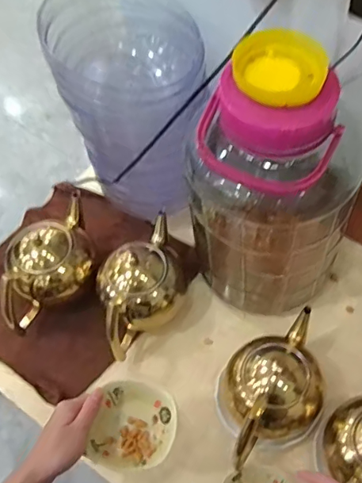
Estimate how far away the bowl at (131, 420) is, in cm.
55.1
